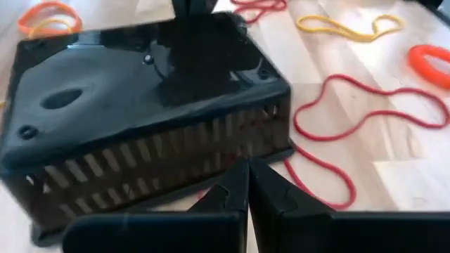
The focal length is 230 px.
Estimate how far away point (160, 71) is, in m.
0.124
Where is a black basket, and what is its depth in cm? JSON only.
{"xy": [145, 101], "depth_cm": 11.2}
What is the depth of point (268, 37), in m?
0.240
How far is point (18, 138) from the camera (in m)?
0.097
